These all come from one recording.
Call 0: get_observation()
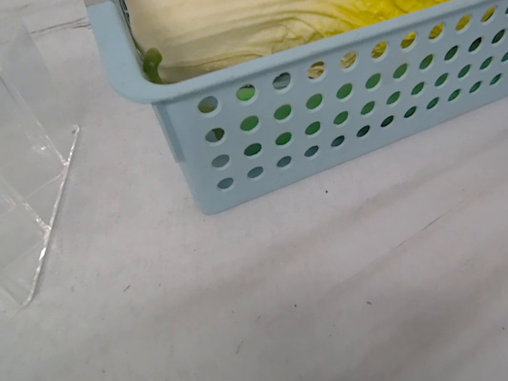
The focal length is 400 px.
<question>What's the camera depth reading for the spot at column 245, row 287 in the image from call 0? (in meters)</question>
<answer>0.190 meters</answer>
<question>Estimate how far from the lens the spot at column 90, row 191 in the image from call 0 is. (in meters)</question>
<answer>0.233 meters</answer>
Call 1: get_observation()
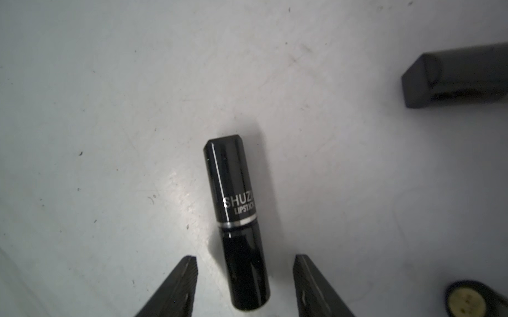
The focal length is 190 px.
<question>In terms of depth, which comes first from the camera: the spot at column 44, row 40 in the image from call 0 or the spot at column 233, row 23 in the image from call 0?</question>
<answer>the spot at column 233, row 23 in the image from call 0</answer>
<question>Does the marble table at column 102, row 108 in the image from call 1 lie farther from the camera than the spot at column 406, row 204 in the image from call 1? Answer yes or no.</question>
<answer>yes</answer>
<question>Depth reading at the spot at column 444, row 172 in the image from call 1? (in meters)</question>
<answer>0.087 meters</answer>
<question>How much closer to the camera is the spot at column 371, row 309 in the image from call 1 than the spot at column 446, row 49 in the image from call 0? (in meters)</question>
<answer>0.092 meters</answer>
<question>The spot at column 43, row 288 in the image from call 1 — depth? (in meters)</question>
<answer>0.130 meters</answer>
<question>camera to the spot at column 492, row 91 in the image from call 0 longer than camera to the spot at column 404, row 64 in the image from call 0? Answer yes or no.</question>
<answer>yes</answer>
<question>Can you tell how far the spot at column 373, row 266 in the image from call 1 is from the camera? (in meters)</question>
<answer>0.092 meters</answer>
